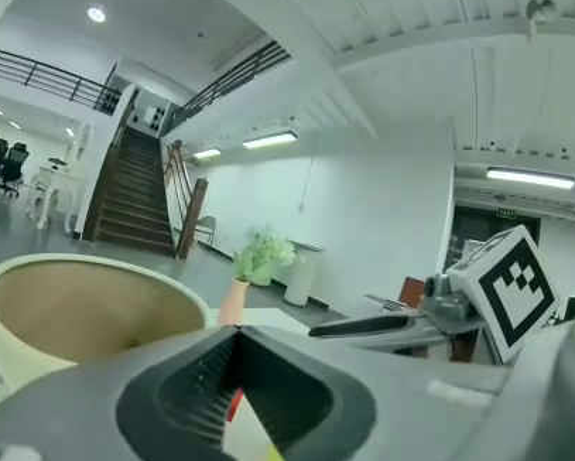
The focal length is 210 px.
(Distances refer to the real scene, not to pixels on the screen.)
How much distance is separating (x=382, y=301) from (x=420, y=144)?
182.4 cm

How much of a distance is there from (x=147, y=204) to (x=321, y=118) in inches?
118.68

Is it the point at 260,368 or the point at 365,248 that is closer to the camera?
the point at 260,368

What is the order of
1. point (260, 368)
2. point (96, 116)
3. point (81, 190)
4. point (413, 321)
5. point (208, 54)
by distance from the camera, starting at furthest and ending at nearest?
point (208, 54), point (96, 116), point (81, 190), point (413, 321), point (260, 368)

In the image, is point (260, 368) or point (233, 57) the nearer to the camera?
point (260, 368)

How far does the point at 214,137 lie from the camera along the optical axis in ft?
12.662

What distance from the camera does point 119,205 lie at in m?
2.514

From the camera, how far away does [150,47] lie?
3492mm

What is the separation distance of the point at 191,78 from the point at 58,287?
6.152m

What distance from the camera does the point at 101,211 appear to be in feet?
6.406

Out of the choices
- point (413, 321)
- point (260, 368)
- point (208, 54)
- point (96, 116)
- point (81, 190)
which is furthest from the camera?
point (208, 54)

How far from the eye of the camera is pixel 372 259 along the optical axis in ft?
8.128

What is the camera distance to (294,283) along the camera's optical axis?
256.5 centimetres

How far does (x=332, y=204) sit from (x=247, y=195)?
1608 millimetres

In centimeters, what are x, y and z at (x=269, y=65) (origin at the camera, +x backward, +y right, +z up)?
(-251.6, -14.7, 228.7)

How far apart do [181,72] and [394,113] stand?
197.79 inches

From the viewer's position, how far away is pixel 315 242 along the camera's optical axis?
9.523 ft

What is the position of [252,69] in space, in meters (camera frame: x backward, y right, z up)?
(-2.768, -0.428, 2.473)

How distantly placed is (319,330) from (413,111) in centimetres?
286.6

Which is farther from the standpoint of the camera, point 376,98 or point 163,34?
point 163,34

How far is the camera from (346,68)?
1.661 m

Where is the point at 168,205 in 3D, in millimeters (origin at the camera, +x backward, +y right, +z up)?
(-3424, -2127, 446)

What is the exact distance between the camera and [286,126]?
321.8 centimetres
